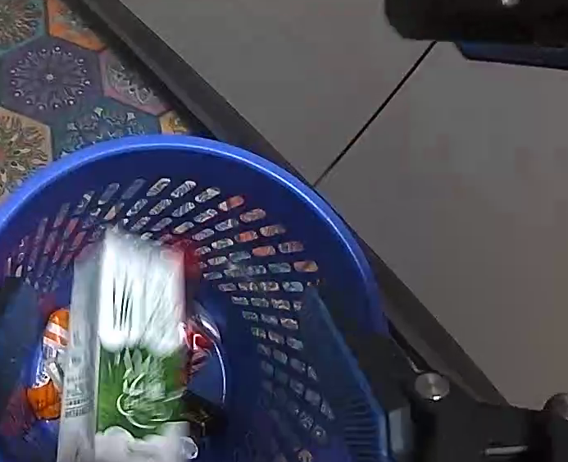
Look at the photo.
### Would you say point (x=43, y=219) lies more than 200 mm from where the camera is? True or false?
true

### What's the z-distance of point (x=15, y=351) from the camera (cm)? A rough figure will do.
9 cm

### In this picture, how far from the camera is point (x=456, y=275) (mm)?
483 mm

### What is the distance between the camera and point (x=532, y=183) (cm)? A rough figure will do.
37 cm

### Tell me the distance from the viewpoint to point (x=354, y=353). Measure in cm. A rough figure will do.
10 cm

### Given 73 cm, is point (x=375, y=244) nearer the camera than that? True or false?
true

